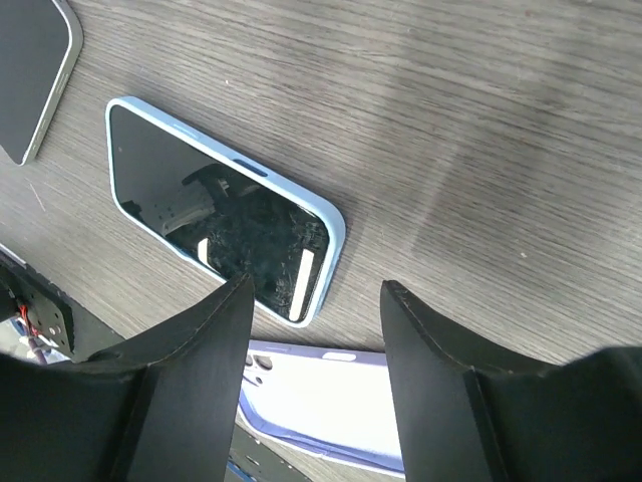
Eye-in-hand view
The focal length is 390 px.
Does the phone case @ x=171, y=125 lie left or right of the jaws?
left

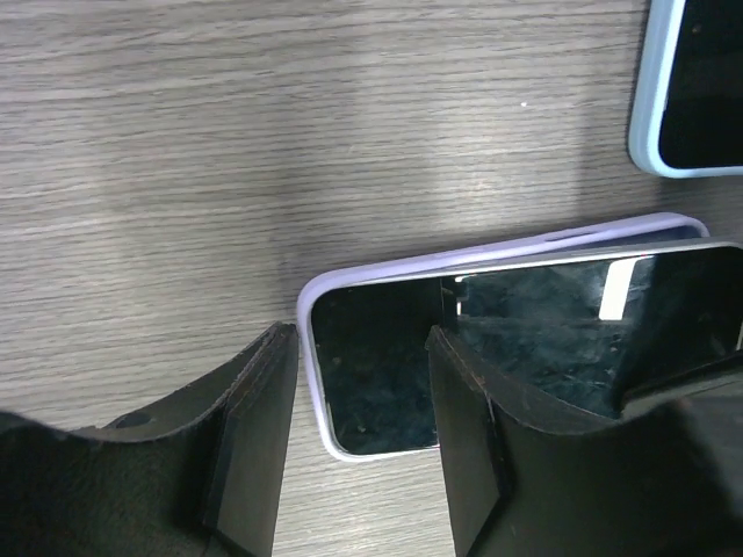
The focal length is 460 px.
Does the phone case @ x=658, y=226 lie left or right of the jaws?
right

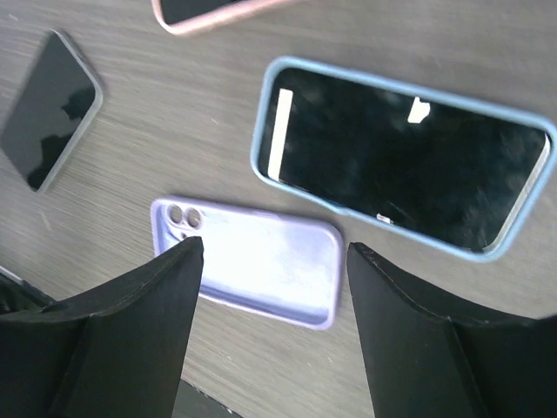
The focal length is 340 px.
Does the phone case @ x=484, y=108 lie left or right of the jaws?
right

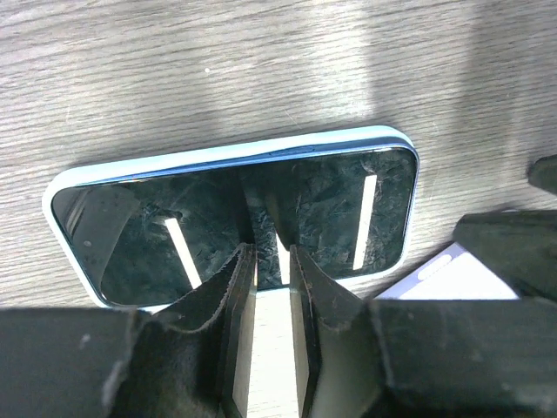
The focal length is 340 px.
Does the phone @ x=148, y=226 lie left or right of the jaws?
left

